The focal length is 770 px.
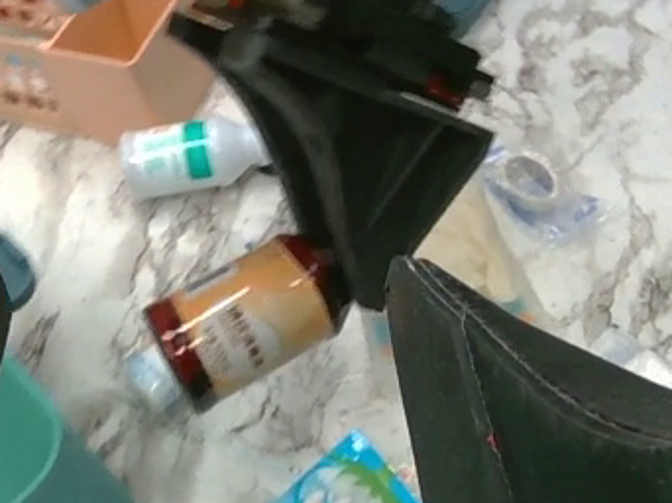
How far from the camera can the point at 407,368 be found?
0.461 ft

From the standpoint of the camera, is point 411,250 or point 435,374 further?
point 411,250

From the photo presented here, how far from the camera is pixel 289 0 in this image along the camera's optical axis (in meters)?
0.219

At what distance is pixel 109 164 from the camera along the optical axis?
20.05 inches

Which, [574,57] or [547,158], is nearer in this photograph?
[547,158]

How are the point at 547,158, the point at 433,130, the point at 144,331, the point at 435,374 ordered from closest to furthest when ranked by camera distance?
the point at 435,374 → the point at 433,130 → the point at 144,331 → the point at 547,158

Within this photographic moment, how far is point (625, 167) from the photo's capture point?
476 millimetres

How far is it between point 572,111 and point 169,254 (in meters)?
0.269

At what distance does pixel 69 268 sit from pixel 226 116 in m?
0.149

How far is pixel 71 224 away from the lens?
0.485m

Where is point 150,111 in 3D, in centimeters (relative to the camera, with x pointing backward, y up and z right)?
(-46.9, 8.8, -11.6)

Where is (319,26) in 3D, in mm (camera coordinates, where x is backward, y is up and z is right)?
(-223, 66, -5)

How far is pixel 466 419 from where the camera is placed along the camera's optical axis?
109 millimetres

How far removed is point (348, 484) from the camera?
378 mm

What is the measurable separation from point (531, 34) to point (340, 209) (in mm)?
333

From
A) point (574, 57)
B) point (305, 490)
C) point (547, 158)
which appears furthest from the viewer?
point (574, 57)

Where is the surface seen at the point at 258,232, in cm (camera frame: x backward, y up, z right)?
(-47.1, 1.2, -4.8)

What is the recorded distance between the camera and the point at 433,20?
0.255 metres

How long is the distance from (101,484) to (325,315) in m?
0.130

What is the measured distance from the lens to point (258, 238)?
46.9 cm

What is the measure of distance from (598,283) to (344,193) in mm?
224

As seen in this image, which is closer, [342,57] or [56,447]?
[342,57]

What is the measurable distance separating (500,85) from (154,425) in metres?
0.307
